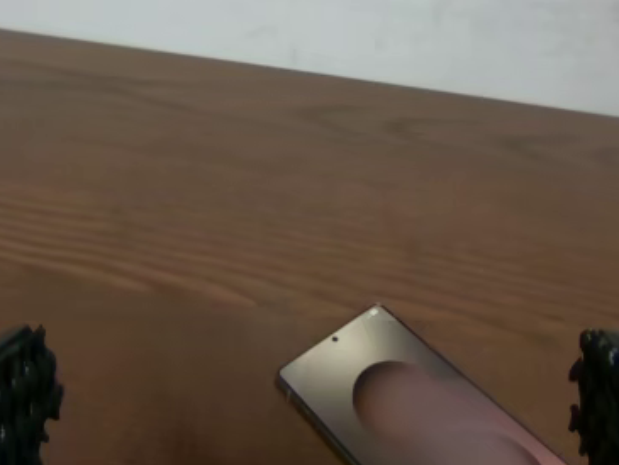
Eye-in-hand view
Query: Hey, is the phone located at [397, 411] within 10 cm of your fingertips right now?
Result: no
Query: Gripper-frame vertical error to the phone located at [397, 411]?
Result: 14.8 cm down
